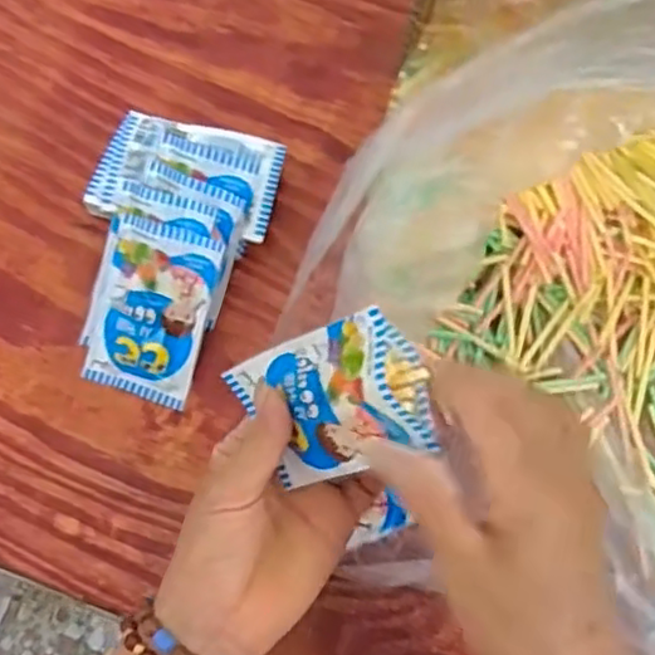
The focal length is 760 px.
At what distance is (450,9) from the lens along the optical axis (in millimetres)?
441

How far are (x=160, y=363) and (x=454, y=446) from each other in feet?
0.707

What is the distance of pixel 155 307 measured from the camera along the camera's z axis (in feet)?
1.428

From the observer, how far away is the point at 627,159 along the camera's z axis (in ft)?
1.520

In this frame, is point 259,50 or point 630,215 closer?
point 630,215

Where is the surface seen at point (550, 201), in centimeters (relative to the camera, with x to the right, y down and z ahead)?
(12.9, -7.3, 44.9)

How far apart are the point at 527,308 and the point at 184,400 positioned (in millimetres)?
212

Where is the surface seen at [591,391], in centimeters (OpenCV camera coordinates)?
(15.4, 3.7, 45.5)

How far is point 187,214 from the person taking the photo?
1.431ft

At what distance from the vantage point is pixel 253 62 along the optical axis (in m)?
0.525

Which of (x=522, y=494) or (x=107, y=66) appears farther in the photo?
(x=107, y=66)

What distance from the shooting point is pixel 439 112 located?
0.384 m

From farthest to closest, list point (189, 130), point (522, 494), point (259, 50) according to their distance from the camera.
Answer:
point (259, 50), point (189, 130), point (522, 494)

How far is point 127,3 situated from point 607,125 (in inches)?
13.84

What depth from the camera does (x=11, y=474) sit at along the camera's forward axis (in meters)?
0.433

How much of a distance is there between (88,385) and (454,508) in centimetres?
25.5

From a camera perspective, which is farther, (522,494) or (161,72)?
(161,72)

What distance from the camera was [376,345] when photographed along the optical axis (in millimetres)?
297

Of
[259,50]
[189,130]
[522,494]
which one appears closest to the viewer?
[522,494]

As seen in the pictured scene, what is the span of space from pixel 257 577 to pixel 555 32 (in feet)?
0.941

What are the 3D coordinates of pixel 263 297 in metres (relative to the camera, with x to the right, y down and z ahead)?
(-0.041, -0.019, 0.475)

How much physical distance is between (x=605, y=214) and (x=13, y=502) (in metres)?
0.385

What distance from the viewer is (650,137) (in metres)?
0.475
